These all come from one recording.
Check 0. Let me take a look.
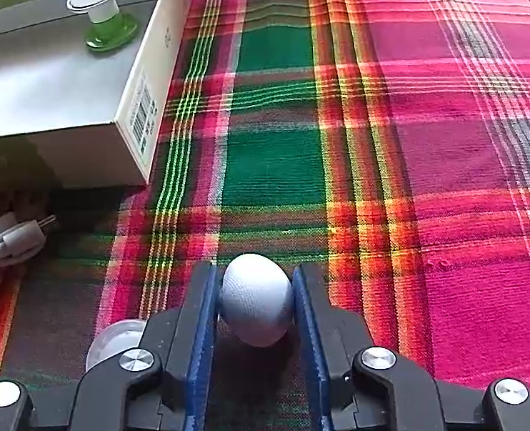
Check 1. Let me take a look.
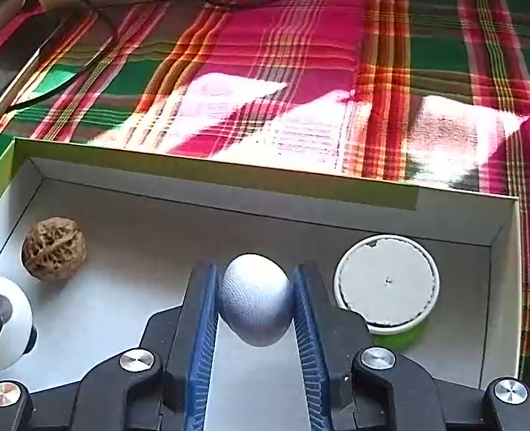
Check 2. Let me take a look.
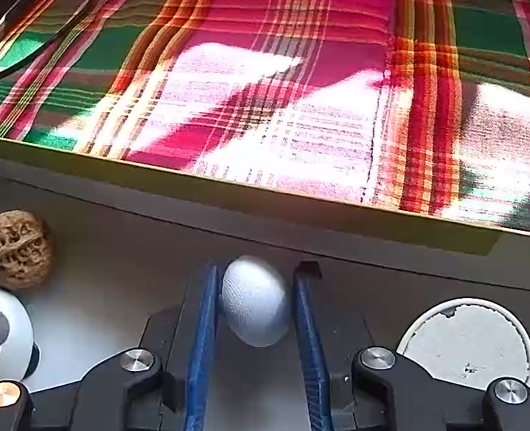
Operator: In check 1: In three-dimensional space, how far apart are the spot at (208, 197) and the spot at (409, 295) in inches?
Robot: 3.9
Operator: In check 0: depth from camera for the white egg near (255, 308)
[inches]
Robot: 4.5
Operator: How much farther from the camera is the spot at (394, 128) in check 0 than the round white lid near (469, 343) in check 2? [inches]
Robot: 3.1
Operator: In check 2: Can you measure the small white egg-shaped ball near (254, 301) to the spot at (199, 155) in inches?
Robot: 3.0
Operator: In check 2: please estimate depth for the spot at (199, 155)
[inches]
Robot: 6.7
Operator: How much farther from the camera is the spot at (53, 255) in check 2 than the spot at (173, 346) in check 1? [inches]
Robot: 2.6
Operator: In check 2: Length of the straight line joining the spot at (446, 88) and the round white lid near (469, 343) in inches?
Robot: 4.6
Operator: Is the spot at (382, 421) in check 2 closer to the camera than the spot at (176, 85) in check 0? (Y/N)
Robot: Y.
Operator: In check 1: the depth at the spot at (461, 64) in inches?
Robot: 9.2
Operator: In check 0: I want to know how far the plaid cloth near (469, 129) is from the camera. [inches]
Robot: 6.4
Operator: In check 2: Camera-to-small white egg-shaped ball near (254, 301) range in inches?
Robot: 4.4
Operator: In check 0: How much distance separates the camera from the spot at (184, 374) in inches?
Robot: 3.1
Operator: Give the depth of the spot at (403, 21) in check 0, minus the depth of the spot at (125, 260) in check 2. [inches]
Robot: 2.3
